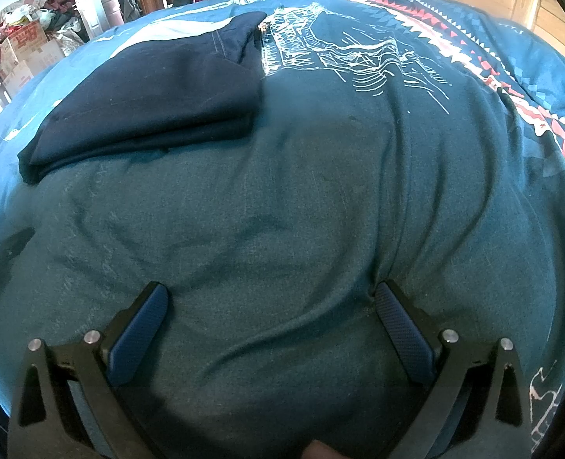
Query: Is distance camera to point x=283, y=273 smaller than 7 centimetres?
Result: no
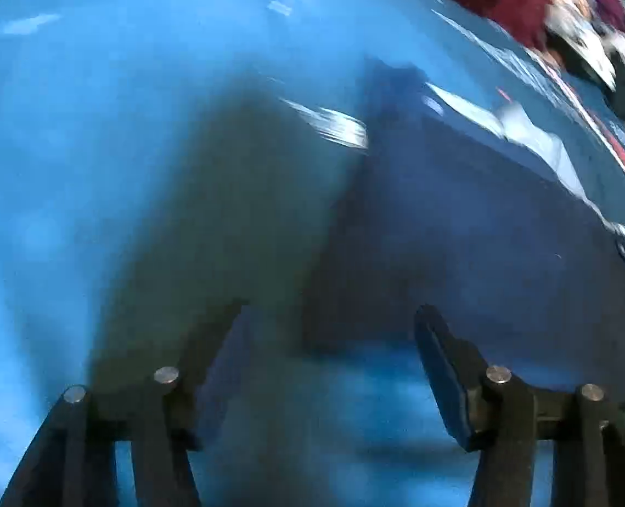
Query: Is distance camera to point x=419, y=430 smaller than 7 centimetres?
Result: no
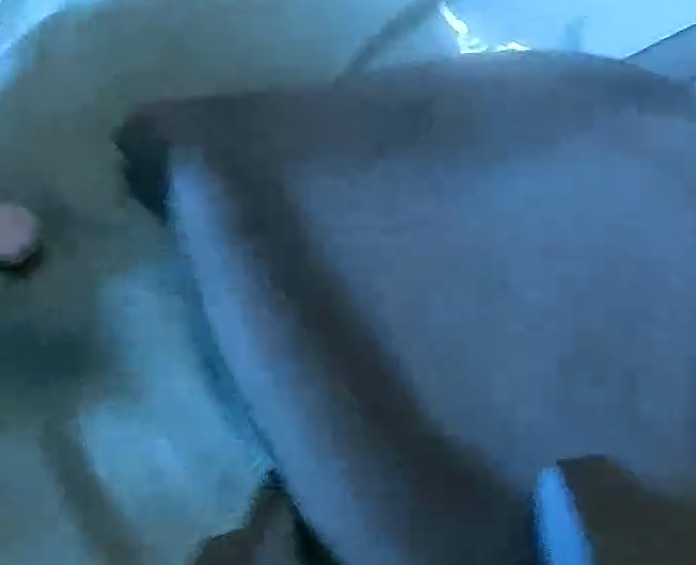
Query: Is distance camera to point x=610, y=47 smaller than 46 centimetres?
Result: yes
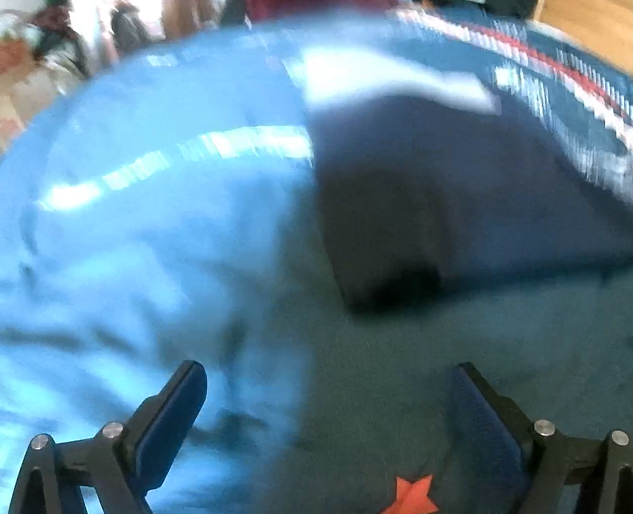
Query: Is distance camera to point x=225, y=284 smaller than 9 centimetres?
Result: no
